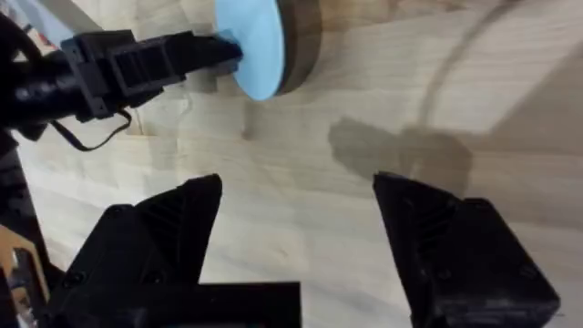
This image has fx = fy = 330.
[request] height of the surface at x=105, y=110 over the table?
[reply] 4.5 in
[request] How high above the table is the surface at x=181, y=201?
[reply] 6.9 in
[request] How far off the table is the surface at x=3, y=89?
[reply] 6.0 in
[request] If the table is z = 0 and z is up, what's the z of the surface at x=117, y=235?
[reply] 8.0 in
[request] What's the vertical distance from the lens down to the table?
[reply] 9.7 in
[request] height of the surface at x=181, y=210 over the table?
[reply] 7.0 in
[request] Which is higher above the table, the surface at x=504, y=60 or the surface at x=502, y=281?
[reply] the surface at x=502, y=281
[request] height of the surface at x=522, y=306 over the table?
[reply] 6.4 in
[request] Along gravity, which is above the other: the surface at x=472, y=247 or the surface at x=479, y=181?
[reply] the surface at x=472, y=247
